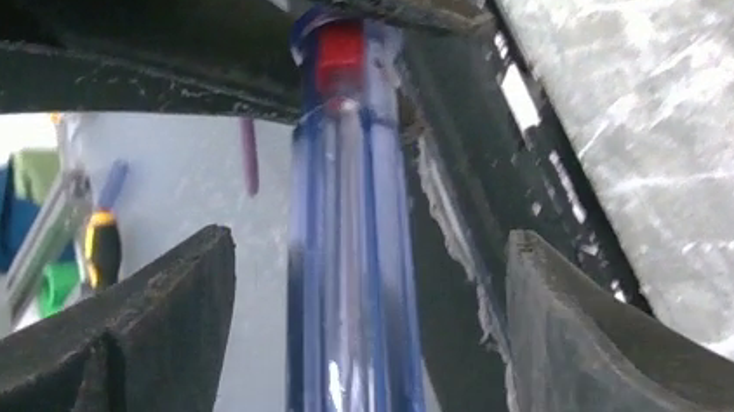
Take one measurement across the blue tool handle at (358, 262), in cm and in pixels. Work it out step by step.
Real span ≈ 2.0 cm
Edge pixels: (289, 262), (411, 262)
Span in the image = 411 − 289 = 122 px
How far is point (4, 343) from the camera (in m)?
0.09
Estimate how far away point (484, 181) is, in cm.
34.5
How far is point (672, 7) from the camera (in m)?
0.28
